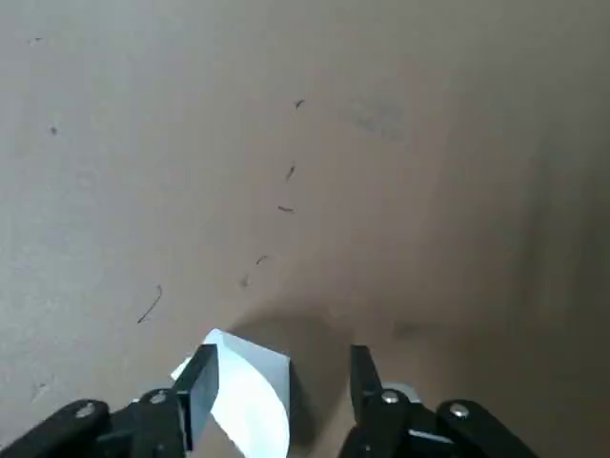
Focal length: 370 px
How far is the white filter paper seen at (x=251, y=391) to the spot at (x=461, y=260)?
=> 12.6 cm
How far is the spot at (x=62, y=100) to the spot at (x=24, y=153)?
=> 3.2 cm
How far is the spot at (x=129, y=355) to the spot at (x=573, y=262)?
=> 24.0 cm
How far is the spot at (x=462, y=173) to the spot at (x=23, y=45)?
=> 23.2 cm
